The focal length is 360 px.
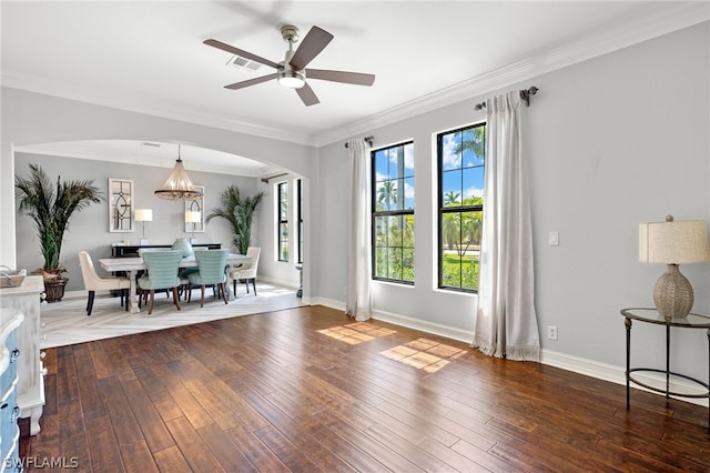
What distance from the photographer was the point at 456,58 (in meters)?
3.28

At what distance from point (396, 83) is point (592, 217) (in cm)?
230

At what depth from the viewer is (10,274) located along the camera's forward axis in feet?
8.55

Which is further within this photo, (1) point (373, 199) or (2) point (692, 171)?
(1) point (373, 199)

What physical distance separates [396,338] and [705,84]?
133 inches

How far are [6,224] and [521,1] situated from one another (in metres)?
4.88

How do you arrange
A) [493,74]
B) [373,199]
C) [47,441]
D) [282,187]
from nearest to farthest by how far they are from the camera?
1. [47,441]
2. [493,74]
3. [373,199]
4. [282,187]

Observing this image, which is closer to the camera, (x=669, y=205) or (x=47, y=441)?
(x=47, y=441)

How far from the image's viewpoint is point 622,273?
2867 mm

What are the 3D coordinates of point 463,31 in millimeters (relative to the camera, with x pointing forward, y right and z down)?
(2846, 853, -1614)

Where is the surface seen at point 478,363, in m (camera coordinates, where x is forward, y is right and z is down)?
(3.32, 1.14, 1.17)

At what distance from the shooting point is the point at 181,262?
582 centimetres

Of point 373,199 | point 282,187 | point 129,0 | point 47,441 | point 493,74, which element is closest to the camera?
point 47,441

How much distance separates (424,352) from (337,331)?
1209mm

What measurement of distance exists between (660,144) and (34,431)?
15.0 ft

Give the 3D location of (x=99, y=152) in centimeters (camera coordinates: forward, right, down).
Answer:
(691, -489, -160)

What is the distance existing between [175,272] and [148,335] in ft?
4.86

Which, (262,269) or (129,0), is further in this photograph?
(262,269)

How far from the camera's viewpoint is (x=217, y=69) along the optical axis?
349 cm

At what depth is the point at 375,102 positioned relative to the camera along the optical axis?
14.6ft

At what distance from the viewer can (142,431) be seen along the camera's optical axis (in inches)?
86.7

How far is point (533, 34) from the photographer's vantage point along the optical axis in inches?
114

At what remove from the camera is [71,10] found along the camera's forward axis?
2.57 metres
